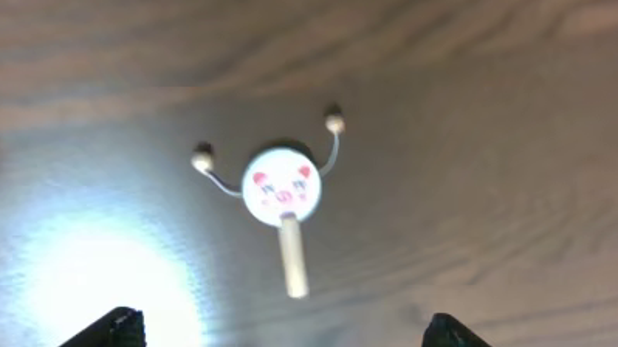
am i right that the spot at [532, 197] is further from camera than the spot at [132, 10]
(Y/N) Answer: Y
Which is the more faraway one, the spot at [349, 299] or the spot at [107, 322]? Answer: spot at [349, 299]
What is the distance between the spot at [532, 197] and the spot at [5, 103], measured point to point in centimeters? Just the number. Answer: 36.0
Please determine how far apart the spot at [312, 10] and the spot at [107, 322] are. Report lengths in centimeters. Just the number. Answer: 25.1
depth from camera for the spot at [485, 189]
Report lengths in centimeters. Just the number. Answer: 37.2
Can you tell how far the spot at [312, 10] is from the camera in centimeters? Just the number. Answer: 30.1
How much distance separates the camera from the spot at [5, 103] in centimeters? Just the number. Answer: 27.1
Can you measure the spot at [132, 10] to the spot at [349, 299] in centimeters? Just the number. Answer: 24.3
